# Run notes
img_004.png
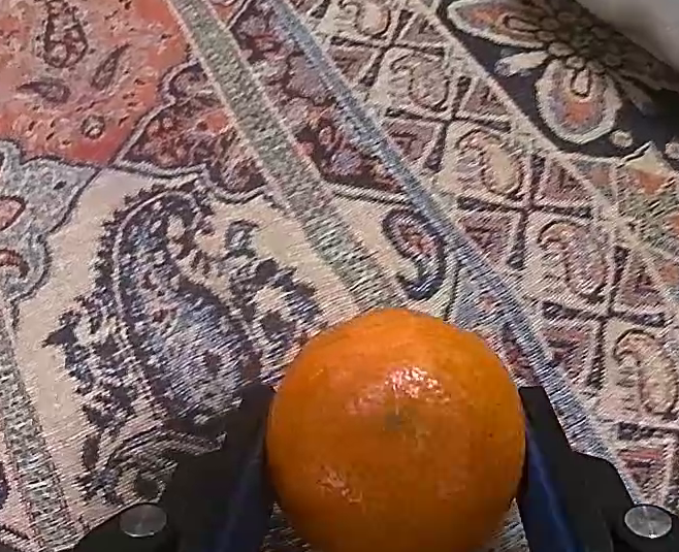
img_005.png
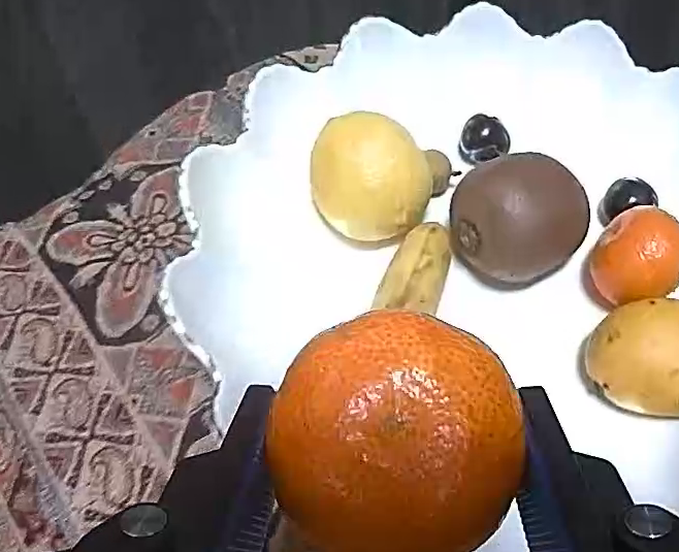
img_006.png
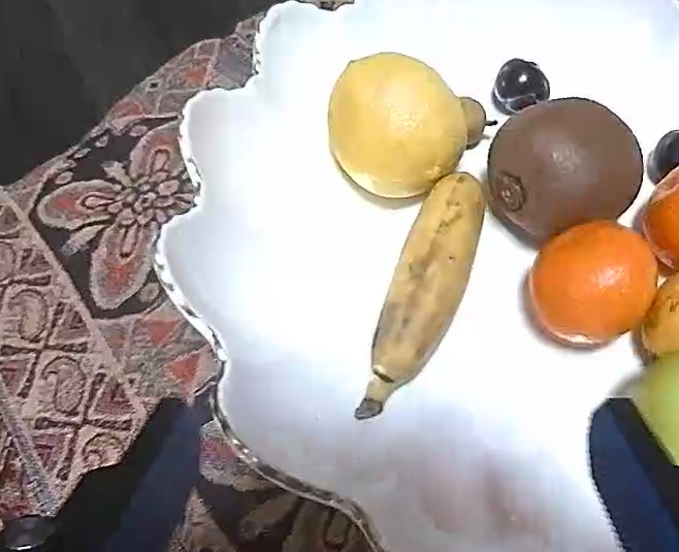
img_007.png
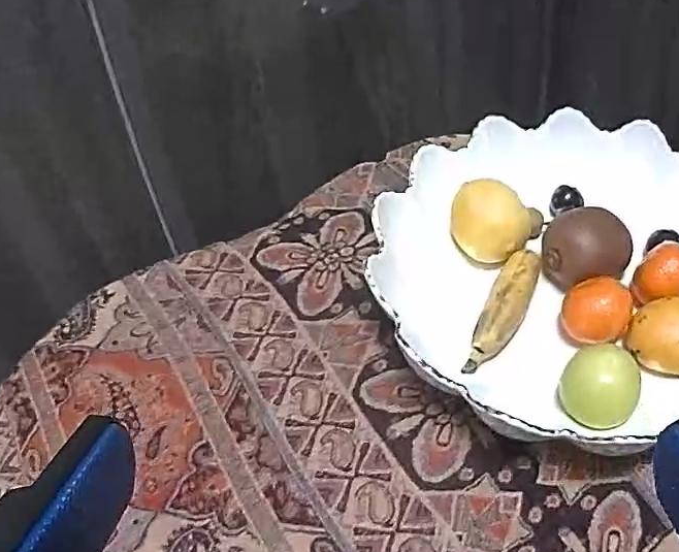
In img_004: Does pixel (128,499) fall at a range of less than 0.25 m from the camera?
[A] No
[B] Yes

[B] Yes

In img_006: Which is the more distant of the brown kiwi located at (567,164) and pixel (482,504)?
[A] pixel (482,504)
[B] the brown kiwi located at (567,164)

[B] the brown kiwi located at (567,164)

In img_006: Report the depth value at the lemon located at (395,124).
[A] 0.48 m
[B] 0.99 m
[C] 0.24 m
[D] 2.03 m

[C] 0.24 m

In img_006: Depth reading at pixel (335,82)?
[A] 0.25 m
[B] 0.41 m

[A] 0.25 m

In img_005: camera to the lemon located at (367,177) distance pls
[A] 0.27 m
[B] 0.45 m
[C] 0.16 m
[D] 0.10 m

[A] 0.27 m

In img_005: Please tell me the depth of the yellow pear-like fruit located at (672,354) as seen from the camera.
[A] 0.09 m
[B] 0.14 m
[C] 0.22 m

[C] 0.22 m

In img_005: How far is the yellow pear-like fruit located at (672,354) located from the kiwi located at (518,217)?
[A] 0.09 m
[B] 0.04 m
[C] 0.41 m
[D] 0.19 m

[A] 0.09 m

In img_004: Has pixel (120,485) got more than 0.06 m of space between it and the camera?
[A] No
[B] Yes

[B] Yes

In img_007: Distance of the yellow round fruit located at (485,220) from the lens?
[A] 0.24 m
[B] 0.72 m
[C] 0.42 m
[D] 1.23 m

[C] 0.42 m

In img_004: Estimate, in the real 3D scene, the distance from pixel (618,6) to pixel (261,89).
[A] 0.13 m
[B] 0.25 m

[A] 0.13 m

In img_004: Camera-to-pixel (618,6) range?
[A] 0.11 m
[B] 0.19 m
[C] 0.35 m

[B] 0.19 m

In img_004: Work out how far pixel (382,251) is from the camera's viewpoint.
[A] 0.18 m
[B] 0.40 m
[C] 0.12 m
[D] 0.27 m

[A] 0.18 m

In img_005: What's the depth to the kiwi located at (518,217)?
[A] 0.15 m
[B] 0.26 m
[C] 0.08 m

[B] 0.26 m

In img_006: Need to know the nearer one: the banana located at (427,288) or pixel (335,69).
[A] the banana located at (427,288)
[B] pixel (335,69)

[A] the banana located at (427,288)

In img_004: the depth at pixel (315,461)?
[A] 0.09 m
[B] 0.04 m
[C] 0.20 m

[A] 0.09 m

